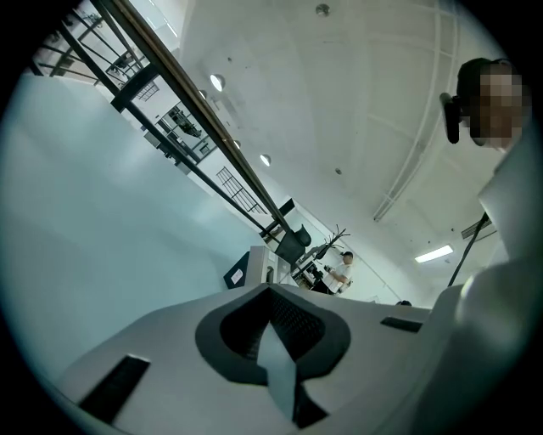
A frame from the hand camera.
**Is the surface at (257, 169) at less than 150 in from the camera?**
no

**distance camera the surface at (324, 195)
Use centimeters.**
About 440.8 cm from the camera.

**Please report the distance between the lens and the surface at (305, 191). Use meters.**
Close to 4.728 m.

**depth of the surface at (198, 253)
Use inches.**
The depth is 8.9 in.

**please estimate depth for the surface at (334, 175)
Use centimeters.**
Close to 396.2 cm.

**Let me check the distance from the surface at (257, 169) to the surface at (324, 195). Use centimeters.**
Somewhere around 347.4 cm.

